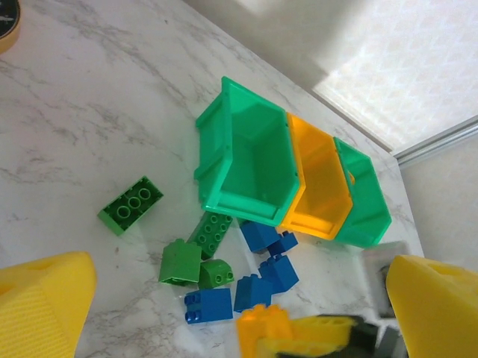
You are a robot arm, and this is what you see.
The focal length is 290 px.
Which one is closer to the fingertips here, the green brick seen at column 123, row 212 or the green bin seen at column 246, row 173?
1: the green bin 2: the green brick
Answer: 2
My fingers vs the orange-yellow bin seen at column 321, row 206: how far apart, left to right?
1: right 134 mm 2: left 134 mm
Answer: 1
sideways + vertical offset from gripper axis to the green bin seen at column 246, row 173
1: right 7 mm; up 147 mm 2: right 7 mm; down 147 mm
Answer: 2
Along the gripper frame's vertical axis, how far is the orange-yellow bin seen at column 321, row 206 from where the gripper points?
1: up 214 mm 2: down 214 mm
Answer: 2
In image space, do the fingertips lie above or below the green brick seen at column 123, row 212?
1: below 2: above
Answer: 1
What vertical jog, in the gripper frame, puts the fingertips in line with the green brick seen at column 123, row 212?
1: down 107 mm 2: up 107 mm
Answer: 1
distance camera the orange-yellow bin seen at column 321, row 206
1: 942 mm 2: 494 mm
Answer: 2
